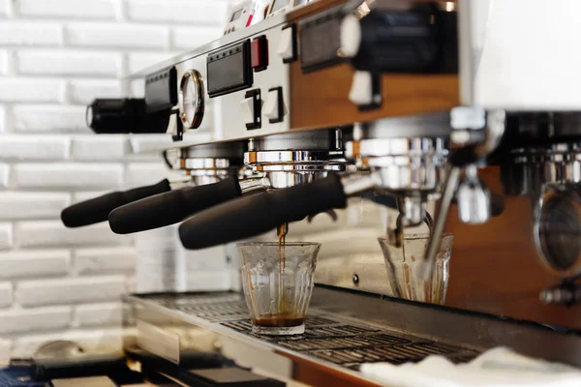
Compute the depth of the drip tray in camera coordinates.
109.9 cm.

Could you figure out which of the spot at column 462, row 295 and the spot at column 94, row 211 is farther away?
The spot at column 94, row 211.

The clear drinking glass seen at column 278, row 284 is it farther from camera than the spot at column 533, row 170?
Yep.

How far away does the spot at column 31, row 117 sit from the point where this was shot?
148.4 cm.

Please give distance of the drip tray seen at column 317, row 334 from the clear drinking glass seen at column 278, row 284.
5.4 cm.

